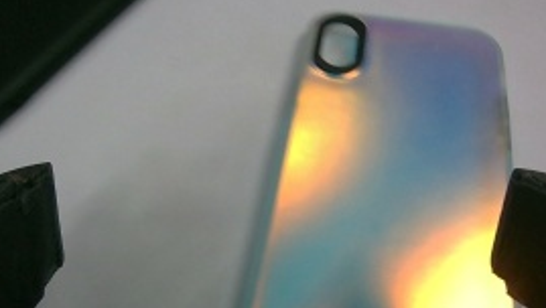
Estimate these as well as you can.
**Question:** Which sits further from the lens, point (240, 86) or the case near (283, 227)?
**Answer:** Looks like point (240, 86).

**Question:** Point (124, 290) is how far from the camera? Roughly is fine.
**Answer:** 131 mm or so.

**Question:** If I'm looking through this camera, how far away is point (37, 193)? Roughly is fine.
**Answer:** It's 73 mm away.

